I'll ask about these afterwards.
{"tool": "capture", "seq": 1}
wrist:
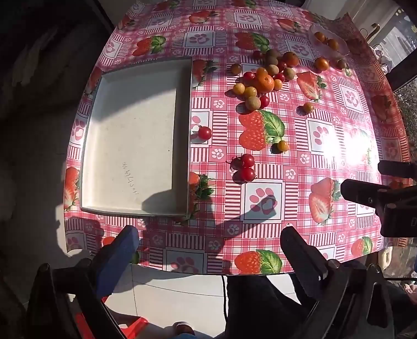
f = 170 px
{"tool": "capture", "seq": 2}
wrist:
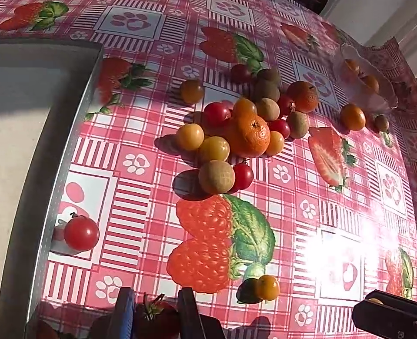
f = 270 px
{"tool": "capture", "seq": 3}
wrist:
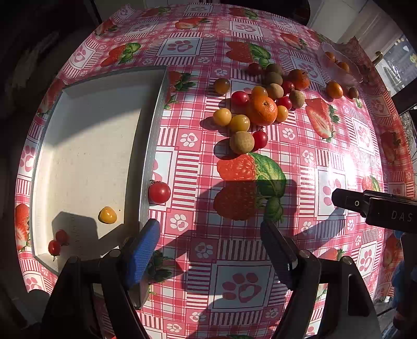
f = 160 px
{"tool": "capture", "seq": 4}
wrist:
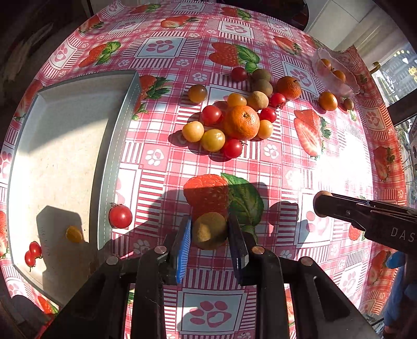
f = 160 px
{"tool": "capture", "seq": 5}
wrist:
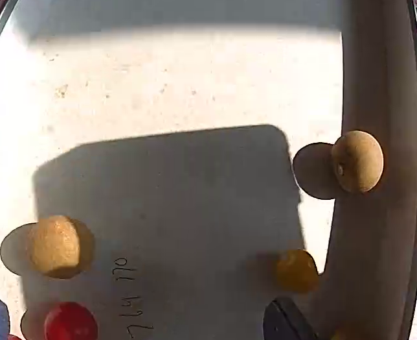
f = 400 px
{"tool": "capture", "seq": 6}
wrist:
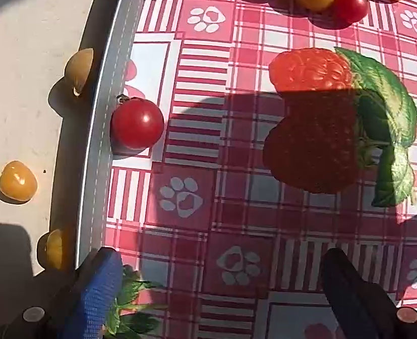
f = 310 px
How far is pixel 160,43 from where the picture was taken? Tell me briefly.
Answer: It's roughly 0.157 m from the lens.
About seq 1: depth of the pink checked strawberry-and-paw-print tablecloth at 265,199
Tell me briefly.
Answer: Roughly 0.273 m from the viewpoint.
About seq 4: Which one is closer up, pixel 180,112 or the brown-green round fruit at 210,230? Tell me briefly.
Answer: The brown-green round fruit at 210,230 is closer.
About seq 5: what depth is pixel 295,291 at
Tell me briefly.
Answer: Close to 0.168 m.
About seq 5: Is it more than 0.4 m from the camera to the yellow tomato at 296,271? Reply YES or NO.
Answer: NO.
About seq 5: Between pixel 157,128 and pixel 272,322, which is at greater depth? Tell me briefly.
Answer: Farther: pixel 157,128
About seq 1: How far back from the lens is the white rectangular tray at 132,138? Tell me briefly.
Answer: It's 0.298 m away.
